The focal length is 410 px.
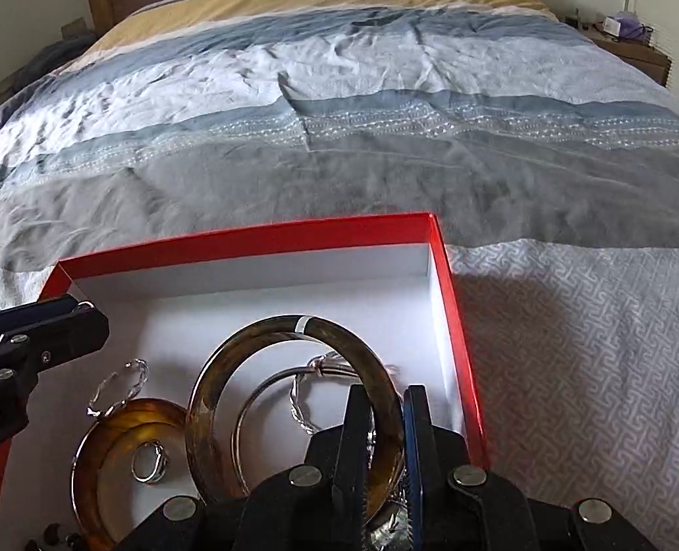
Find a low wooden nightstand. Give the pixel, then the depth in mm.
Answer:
(635,49), 989 mm

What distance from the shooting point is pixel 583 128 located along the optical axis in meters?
0.32

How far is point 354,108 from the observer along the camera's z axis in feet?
1.21

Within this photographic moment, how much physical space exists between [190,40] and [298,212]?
86.8cm

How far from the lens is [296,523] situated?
6.6 cm

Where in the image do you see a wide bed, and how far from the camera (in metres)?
(378, 122), 0.339 metres

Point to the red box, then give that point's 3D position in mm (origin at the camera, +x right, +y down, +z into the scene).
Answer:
(457, 319), at (39, 15, 132)

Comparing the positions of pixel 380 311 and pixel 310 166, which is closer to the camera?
pixel 380 311

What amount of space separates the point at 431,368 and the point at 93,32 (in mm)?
2098

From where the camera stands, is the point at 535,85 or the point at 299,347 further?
the point at 535,85

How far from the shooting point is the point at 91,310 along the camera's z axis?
0.501ft

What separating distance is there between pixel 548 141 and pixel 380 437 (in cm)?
29.4

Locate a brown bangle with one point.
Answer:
(272, 345)

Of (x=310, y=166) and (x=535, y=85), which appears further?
(x=535, y=85)

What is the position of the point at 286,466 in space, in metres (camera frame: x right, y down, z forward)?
(-0.022, 0.071, 0.140)

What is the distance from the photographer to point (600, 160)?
26.8 centimetres

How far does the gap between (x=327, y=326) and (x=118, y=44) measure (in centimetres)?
140.6

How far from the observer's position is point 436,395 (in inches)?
5.89

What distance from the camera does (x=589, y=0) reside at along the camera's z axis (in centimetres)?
116.8

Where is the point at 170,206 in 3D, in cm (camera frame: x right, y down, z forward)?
(-12.6, -5.2, 28.1)

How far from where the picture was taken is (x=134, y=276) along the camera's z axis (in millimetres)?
197
